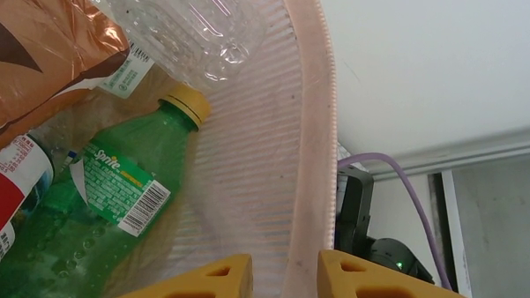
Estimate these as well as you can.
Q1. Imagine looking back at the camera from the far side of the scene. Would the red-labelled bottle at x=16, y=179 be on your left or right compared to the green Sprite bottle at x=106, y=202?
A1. right

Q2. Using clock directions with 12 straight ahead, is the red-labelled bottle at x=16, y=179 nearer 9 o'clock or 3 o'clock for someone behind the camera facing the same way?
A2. 9 o'clock

